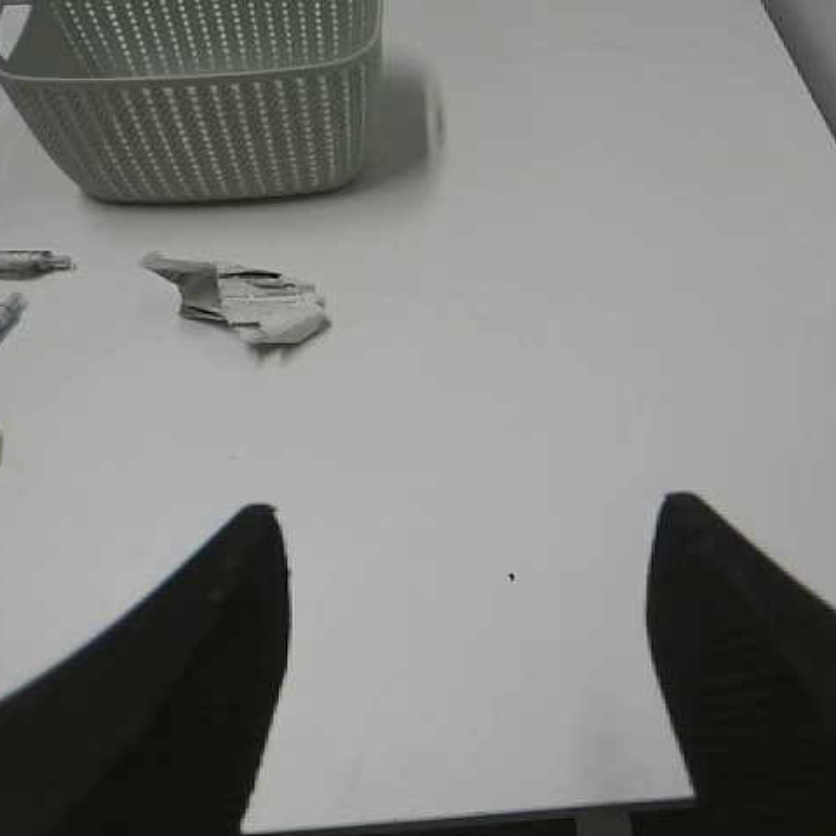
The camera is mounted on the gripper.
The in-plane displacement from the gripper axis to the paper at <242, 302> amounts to 11.4 centimetres left and 7.3 centimetres down.
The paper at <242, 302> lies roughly 35.5 centimetres from the fingertips.
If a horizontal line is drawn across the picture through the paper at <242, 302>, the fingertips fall below it.
